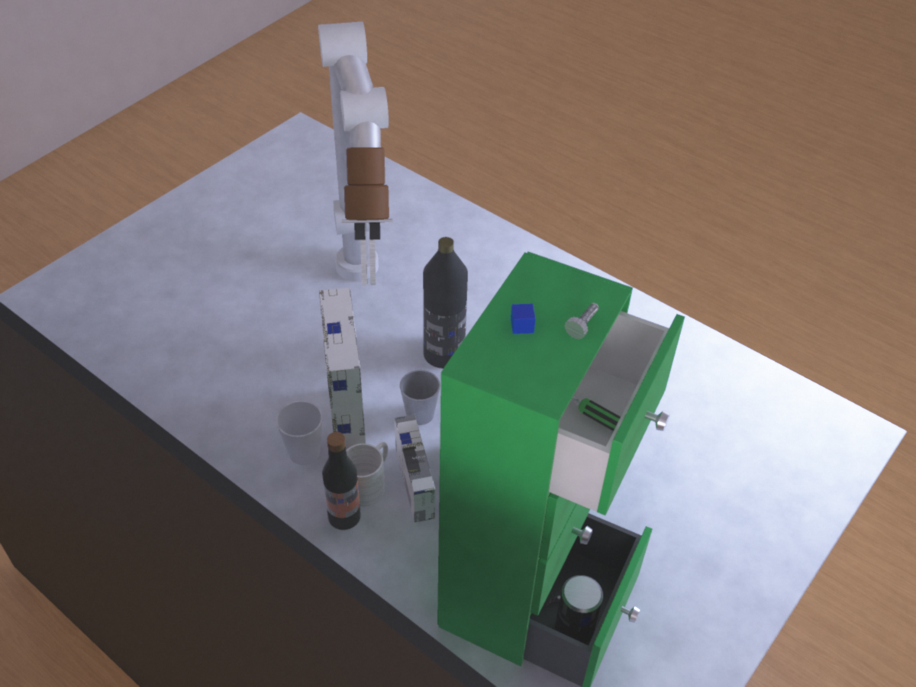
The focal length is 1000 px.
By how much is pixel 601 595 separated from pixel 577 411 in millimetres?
374

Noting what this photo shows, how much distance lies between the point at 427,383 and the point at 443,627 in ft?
1.634

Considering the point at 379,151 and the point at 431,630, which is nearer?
the point at 431,630

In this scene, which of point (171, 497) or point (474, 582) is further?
point (474, 582)

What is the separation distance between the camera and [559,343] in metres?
1.251

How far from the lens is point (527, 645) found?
5.257ft

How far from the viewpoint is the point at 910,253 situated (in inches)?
143.66

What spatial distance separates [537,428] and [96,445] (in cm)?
65.6

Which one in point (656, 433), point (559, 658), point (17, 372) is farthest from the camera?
point (656, 433)

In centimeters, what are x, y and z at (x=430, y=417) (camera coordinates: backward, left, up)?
(-197.3, 5.4, -14.7)

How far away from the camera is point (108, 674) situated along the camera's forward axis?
97.98 inches

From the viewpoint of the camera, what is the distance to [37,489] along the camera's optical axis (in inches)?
74.10

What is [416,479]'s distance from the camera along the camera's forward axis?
69.79 inches

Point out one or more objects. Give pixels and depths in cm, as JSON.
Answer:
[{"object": "bottle", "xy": [340, 485], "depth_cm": 170.7}, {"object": "can", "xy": [578, 608], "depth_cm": 156.7}]

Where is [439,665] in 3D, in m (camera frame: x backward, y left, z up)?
(-1.045, 0.020, -0.338)

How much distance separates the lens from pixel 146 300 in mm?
2200

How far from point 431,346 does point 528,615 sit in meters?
0.690

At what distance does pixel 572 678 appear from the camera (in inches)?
63.27
